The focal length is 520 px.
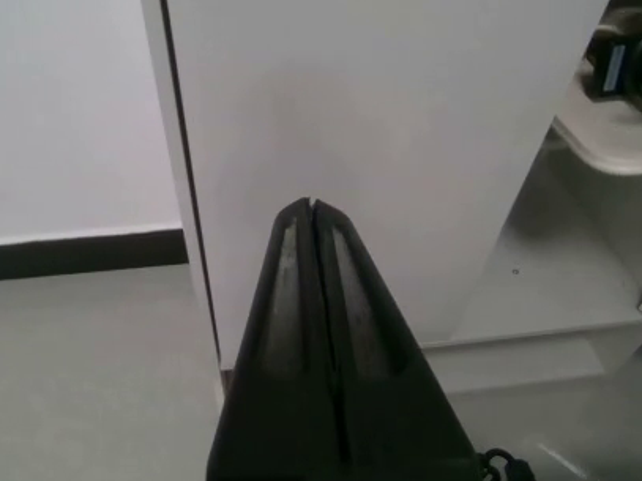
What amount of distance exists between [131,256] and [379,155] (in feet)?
1.397

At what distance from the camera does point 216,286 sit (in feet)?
1.132

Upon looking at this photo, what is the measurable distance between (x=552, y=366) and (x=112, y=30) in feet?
1.918

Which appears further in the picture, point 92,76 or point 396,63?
point 92,76

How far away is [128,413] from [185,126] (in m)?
0.393

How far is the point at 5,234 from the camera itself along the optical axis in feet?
1.846

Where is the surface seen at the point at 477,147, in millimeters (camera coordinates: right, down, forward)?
(88, -53, 303)

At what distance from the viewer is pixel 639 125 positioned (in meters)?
0.355

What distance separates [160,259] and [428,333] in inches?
13.66

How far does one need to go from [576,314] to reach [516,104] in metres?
0.306

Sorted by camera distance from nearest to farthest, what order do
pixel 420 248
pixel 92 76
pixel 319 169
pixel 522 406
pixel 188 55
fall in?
1. pixel 188 55
2. pixel 319 169
3. pixel 420 248
4. pixel 92 76
5. pixel 522 406

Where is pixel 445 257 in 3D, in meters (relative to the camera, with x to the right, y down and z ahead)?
(0.087, 0.012, 0.376)

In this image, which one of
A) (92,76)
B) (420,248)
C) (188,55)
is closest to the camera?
(188,55)

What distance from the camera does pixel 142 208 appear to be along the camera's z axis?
22.80 inches

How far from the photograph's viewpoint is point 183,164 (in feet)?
0.872

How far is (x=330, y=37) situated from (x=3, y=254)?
1.710ft

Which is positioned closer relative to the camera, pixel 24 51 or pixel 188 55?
pixel 188 55

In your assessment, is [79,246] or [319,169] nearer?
[319,169]

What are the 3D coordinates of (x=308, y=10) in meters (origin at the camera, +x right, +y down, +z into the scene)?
(-0.006, -0.100, 0.223)

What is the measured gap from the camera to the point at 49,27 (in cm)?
42.0

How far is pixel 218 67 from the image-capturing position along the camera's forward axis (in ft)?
0.761

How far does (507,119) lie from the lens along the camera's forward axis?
29.2cm

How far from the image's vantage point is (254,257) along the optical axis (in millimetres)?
333
